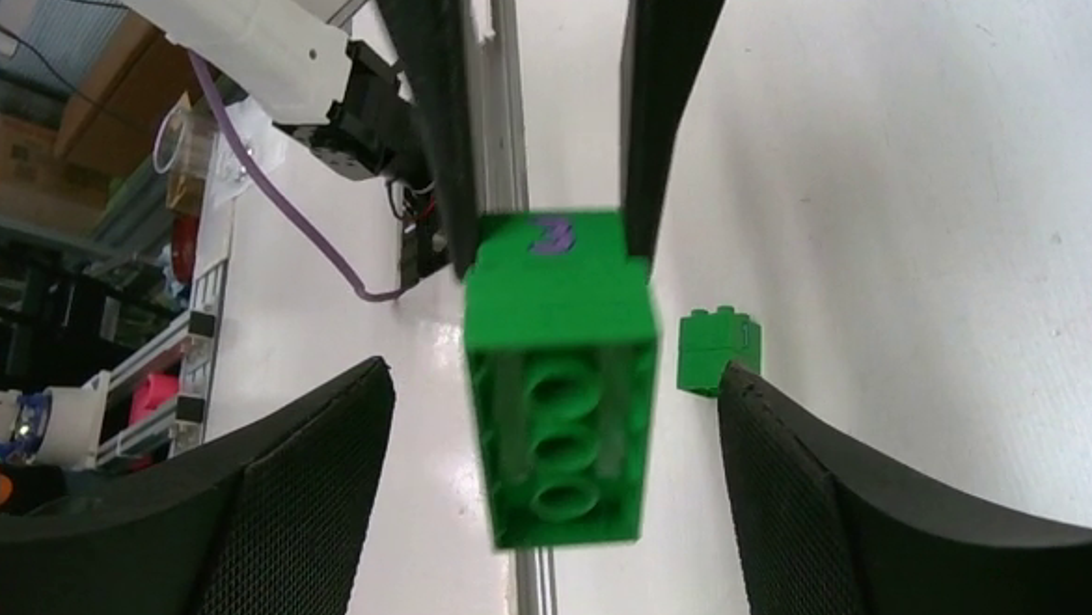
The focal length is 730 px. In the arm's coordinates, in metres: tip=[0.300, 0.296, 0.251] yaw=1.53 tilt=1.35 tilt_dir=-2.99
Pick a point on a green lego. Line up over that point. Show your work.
Green lego: pixel (559, 330)
Where the gripper would land: (921, 494)
Gap right in the picture ~ 0.021 m, after correcting for the viewing angle (in raw pixels, the point is left of the landing spot)
Gap up in the picture ~ 0.000 m
Picture right, in the arm's axes = (cos(yaw), sin(yaw)) = (cos(1.53), sin(1.53)) = (0.041, 0.999)
Picture up, in the arm's axes = (-sin(yaw), cos(yaw)) = (-0.999, 0.041)
Move = gap right * picture right + gap up * picture up = 0.021 * (0.041, 0.999) + 0.000 * (-0.999, 0.041) = (0.001, 0.021) m
Goal = tip + move = (0.300, 0.296) + (0.001, 0.021) = (0.301, 0.317) m
Distance to move = sqrt(0.001**2 + 0.021**2) = 0.021 m
Lined up already (within 0.02 m)? 0.021 >= 0.02, so no
